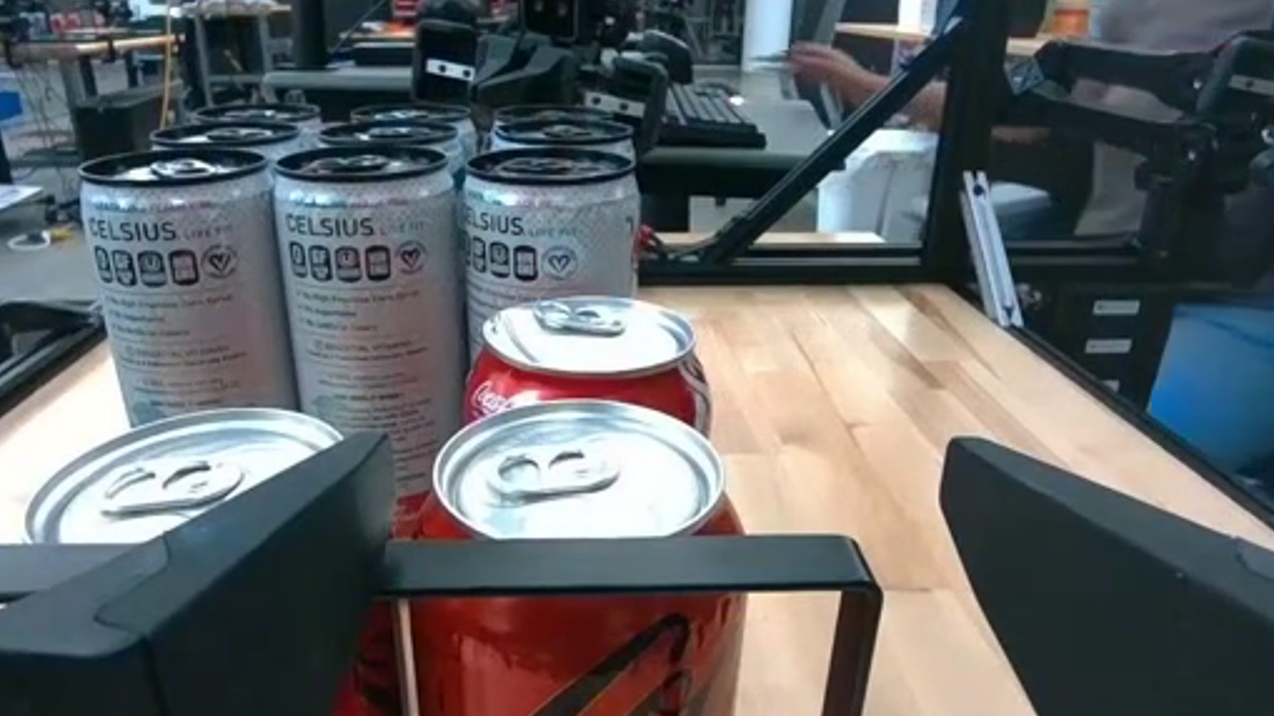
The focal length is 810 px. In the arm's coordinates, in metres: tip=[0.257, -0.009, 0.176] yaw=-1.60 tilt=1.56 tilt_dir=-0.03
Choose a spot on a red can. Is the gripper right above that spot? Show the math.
Red can: at (571, 684)
Spot straight below the gripper: (668, 547)
Gap right in the image ≈ -0.014 m
Gap up in the image ≈ 0.006 m (measured parallel to the ground, though from here the point appears below the landing spot)
Image right, in the arm's axes = (cos(yaw), sin(yaw)) = (cos(-1.60), sin(-1.60)) = (-0.029, -1.000)
Image up, in the arm's axes = (-sin(yaw), cos(yaw)) = (1.000, -0.029)
Move = gap right · image right + gap up · image up = -0.014 · (-0.029, -1.000) + 0.006 · (1.000, -0.029) = (0.006, 0.014) m
Target = tip + move = (0.257, -0.009) + (0.006, 0.014) = (0.263, 0.005) m
Length of the move = √(0.006² + 0.014²) = 0.015 m
Lined up (within 0.02 m)? 0.015 < 0.02, so yes
